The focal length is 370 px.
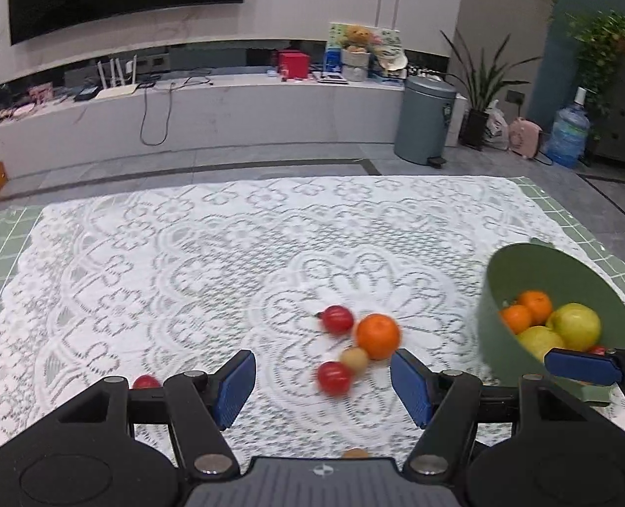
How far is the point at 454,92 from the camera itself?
4.933 ft

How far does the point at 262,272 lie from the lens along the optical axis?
42.7 cm

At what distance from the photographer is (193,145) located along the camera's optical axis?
1648 mm

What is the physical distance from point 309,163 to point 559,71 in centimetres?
203.7

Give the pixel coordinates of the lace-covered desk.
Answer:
(173, 276)

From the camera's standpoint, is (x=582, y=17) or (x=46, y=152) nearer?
(x=46, y=152)

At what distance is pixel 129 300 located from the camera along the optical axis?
1.227 feet

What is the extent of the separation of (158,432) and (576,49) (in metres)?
3.076

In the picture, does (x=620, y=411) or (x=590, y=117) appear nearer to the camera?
(x=620, y=411)

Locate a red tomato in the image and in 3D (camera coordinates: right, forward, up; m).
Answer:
[334, 377], at (0.018, 0.295, -0.103)

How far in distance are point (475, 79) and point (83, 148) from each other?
83.95 inches

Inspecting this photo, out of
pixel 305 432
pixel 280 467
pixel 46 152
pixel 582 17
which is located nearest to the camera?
pixel 280 467

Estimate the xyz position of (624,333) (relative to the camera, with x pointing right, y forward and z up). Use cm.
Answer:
(34.1, 28.7, -8.3)

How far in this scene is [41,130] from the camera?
135.4cm

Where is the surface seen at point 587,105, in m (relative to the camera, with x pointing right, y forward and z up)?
(1.974, 1.948, 1.107)

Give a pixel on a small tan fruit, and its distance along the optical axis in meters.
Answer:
(353,360), 0.312 meters

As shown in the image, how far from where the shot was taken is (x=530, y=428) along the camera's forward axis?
6.2 centimetres

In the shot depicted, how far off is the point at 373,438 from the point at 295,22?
1.889m

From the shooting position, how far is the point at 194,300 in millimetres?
384

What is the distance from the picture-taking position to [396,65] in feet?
5.771
